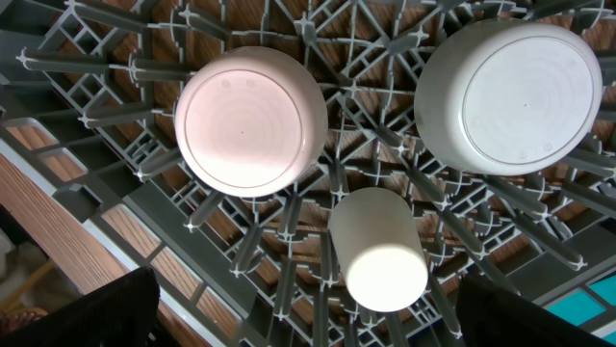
teleop here, will the white cup @ (375, 237) fit between the pads at 10 cm open? Return a boolean.
Answer: True
What's the real length of the white cup @ (375, 237), longest dimension? Tell me briefly.
Answer: Around 10.0 cm, longest side.
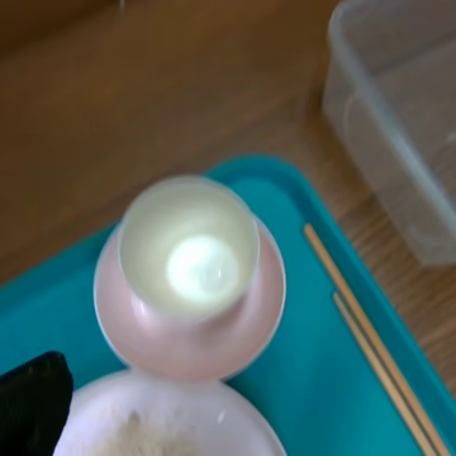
teleop here, will the cup fit between the pads at 20 cm open? Return a boolean.
Answer: True
